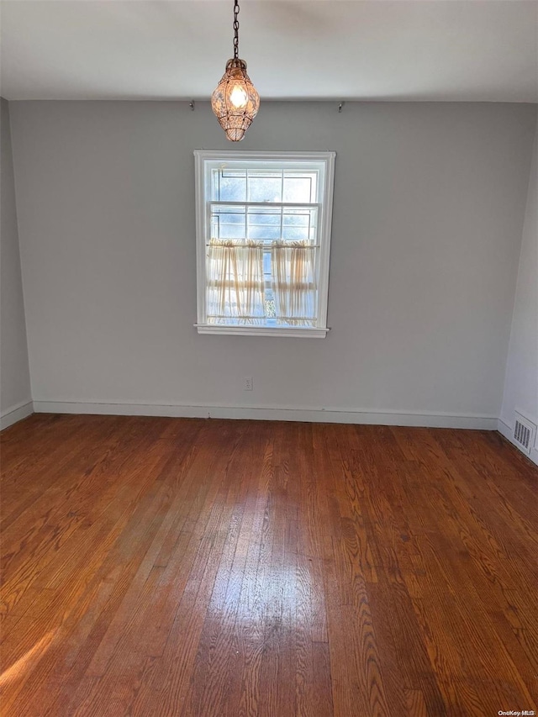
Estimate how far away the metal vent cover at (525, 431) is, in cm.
320.1
